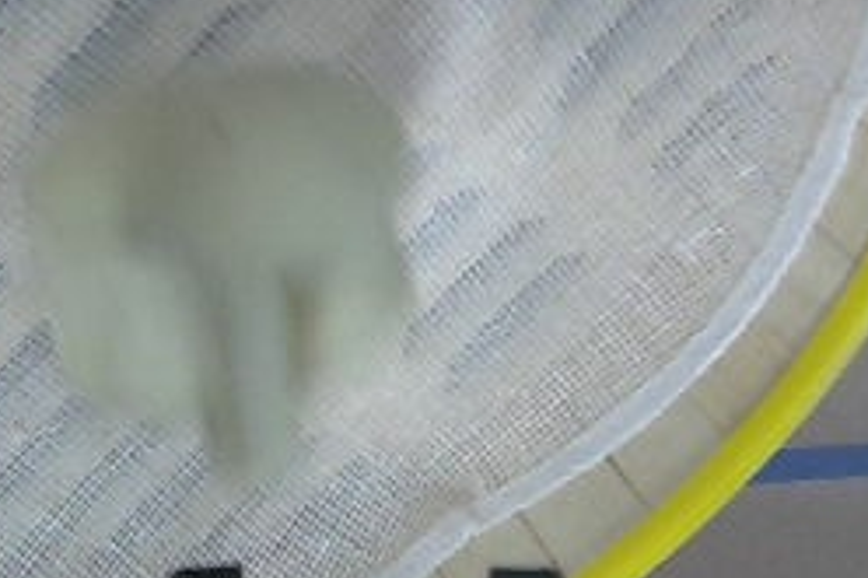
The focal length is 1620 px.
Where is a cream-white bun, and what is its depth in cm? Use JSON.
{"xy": [229, 246], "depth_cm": 22.0}
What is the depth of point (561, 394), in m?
0.270
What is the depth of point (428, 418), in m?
0.268
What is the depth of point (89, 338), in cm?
22.9
